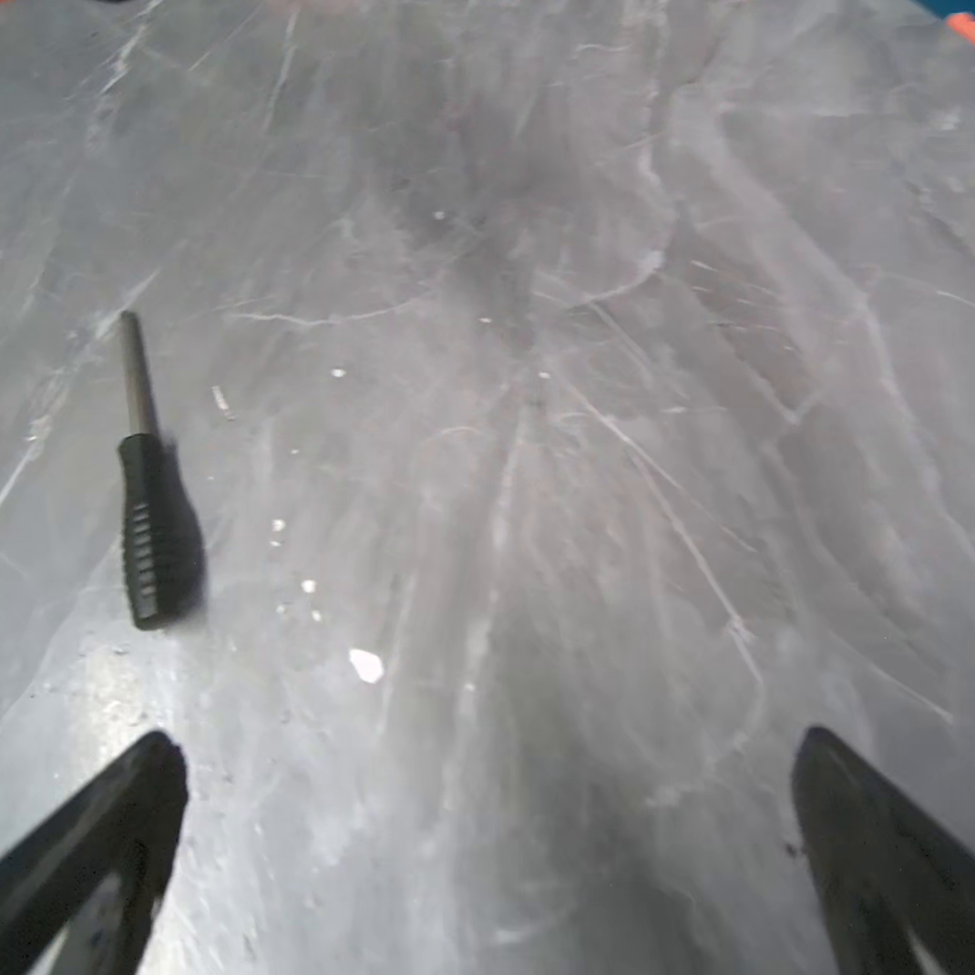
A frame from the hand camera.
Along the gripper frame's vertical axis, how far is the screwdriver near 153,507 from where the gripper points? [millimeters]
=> down by 47
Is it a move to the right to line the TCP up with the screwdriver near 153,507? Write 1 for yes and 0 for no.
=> 0
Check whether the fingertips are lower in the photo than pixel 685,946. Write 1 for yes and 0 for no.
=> 0
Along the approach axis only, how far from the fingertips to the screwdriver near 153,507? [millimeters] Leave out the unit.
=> 130
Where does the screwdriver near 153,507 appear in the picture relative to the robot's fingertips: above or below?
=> above
